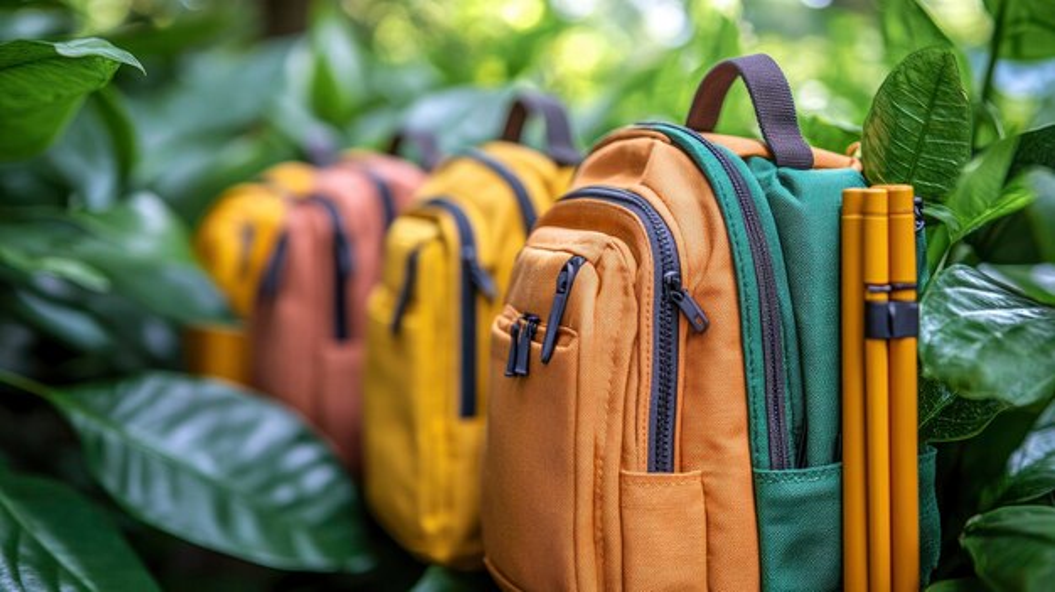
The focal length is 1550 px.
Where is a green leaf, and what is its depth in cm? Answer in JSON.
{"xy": [919, 125], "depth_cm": 65.7}
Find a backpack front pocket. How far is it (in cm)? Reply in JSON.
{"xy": [410, 392], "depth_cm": 83.3}
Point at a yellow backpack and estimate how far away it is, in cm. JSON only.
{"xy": [450, 331], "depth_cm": 83.4}
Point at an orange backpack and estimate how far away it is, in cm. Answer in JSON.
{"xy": [327, 290], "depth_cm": 96.5}
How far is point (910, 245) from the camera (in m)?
0.638
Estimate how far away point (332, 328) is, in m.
0.963
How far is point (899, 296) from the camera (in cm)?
63.9
